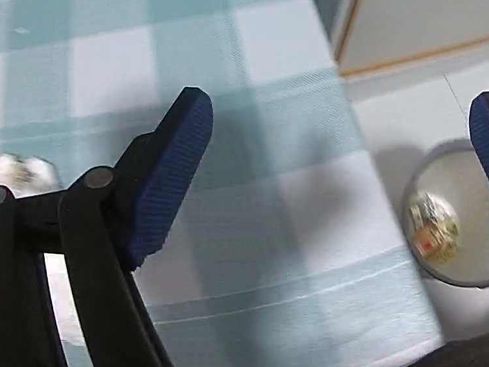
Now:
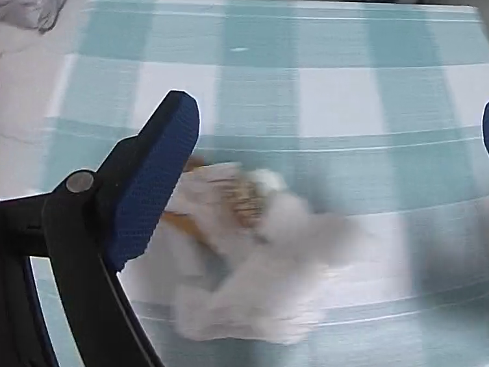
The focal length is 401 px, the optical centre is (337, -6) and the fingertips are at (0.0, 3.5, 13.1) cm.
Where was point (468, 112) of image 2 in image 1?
[261, 65]
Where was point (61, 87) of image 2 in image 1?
out of view
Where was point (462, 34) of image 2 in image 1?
out of view
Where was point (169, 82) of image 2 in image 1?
out of view
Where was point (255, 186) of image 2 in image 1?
[29, 177]
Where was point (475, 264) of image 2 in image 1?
[277, 259]
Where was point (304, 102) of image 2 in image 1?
[76, 78]
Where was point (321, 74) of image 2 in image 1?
[95, 42]
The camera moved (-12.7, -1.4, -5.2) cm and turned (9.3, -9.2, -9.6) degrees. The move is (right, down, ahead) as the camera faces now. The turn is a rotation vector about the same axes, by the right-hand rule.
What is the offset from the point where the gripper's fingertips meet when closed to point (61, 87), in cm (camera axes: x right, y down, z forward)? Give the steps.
Same point in image 1: out of view, so can't triangulate
Depth by eye ≈ 26.0 cm
Right of the camera ≈ -22.2 cm
Down from the camera ≈ 7.5 cm
From the fingertips = (right, down, depth) − fingertips = (-22.2, 7.5, 26.0) − (0.0, 3.5, 13.1) = (-22.2, 4.0, 12.9) cm
Between the fingers? no
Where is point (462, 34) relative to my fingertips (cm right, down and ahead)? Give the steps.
Same point in image 1: out of view, so can't triangulate
Depth by eye ≈ 37.1 cm
Right of the camera ≈ 12.0 cm
Down from the camera ≈ 3.9 cm
From the fingertips = (right, down, depth) − fingertips = (12.0, 3.9, 37.1) − (0.0, 3.5, 13.1) = (12.0, 0.4, 24.0) cm
Between the fingers? no
